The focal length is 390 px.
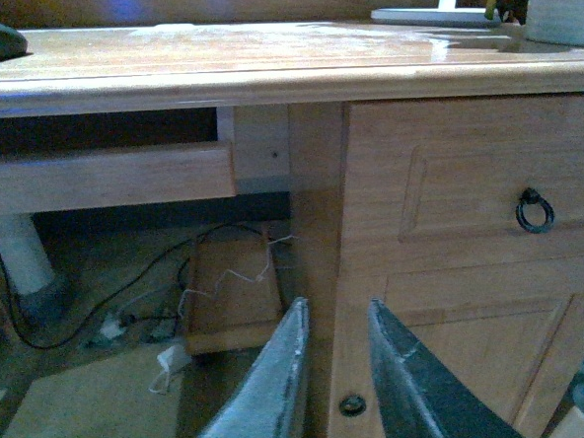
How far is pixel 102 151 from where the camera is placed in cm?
33.0

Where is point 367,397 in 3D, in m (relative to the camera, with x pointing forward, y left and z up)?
(0.561, -0.110, -0.259)

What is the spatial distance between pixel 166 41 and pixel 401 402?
528 millimetres

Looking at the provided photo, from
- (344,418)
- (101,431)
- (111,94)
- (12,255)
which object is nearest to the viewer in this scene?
(111,94)

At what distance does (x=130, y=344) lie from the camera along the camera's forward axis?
117.2cm

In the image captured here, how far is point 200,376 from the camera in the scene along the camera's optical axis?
1045mm

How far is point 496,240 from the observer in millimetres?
429

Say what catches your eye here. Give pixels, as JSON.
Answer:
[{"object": "ring-pull drawer", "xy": [536, 211]}]

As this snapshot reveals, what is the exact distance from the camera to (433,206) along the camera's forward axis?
0.396 metres

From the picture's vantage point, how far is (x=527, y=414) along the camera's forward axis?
63.7cm

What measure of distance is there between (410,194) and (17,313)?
1.361 m

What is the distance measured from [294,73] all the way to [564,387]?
653 millimetres

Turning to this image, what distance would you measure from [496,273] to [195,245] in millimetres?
1115

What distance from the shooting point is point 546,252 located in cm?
44.8

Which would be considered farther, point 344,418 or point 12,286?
point 12,286

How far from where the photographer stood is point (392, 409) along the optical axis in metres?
0.080

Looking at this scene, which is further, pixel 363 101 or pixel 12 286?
pixel 12 286

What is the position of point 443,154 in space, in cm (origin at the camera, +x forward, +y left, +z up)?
(36.6, -14.2, 6.1)
